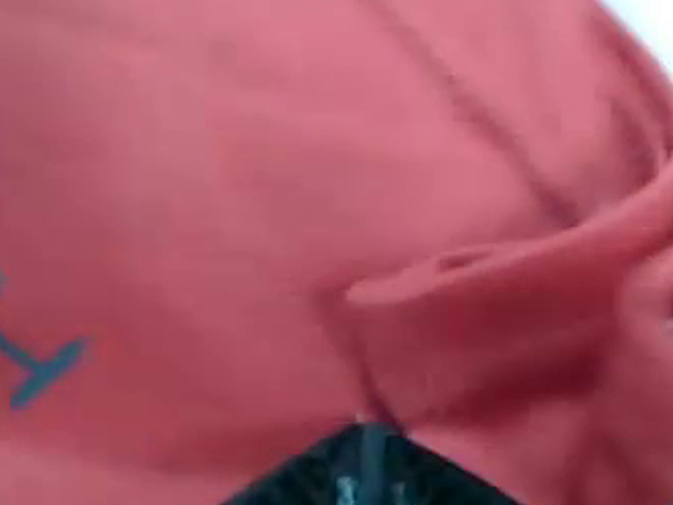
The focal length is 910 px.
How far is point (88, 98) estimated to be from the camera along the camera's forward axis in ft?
0.49

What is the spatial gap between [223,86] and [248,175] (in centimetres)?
1.4

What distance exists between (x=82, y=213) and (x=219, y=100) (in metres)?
0.03

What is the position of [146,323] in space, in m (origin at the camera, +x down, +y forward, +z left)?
(0.012, 0.151, 0.030)

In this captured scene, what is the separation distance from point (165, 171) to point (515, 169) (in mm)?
56

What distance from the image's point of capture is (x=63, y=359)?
153 millimetres

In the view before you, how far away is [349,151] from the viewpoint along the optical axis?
5.84 inches

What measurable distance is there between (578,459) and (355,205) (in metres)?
0.06

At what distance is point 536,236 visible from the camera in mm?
145

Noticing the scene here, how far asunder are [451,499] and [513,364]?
3.8 centimetres

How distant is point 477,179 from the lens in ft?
0.48

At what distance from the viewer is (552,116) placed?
0.14 meters

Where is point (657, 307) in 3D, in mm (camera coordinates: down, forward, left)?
(8, 137, -49)

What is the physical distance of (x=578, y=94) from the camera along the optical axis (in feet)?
0.48

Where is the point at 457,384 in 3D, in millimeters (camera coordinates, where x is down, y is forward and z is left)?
(21, 146, -19)

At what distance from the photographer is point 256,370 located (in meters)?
0.15

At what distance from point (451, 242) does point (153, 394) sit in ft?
0.18

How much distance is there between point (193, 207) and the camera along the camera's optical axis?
0.15 m
